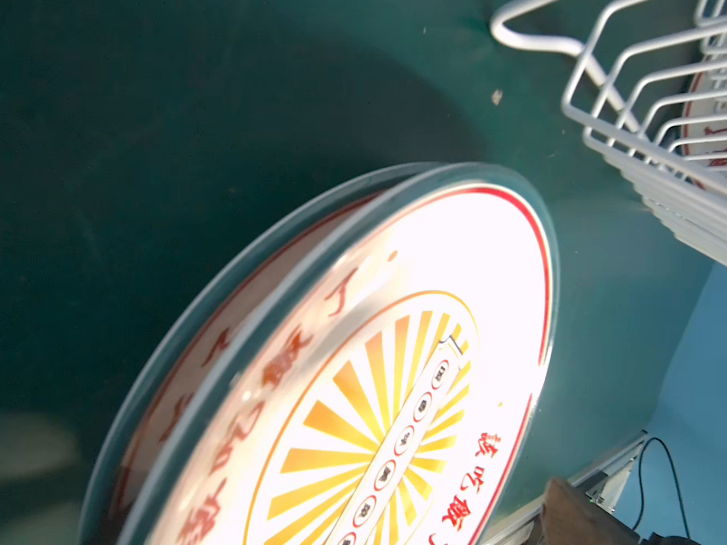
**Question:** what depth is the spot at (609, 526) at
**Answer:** It's about 2.9 in away.

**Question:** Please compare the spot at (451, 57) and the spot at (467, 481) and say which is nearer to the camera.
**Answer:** It's the spot at (451, 57).

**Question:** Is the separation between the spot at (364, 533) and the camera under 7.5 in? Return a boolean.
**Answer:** True

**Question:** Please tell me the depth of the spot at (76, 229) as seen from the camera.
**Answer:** Somewhere near 3.1 in.

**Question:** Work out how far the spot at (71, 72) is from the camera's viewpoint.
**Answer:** It's roughly 2.8 in from the lens.

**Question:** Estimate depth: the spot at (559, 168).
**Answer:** 7.7 in, roughly.

